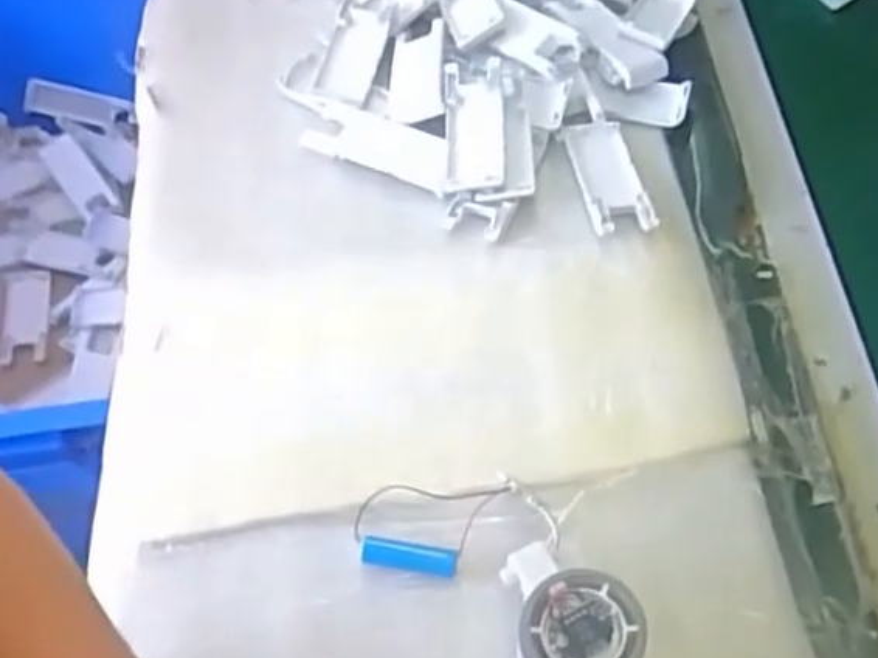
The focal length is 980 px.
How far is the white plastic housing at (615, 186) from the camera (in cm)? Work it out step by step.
Endpoints: (604, 120), (645, 232)
Real size ≈ 8.0 cm
Apparent size = √((645 − 604)² + (232 − 120)²) = 119 px
Distance from the camera = focal length × real size / apparent size = 980 × 8.0 / 119 = 65.9 cm
